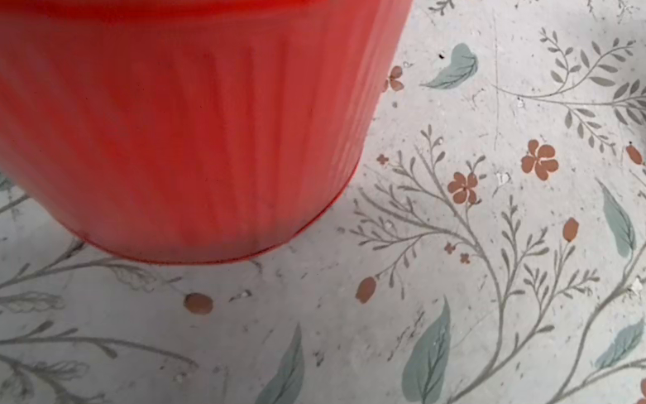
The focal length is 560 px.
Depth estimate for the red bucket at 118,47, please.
0.071 m.
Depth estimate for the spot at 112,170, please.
0.111 m.
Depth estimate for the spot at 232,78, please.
0.082 m.
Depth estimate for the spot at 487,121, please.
0.217 m.
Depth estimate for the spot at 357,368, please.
0.190 m.
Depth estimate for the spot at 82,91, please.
0.081 m.
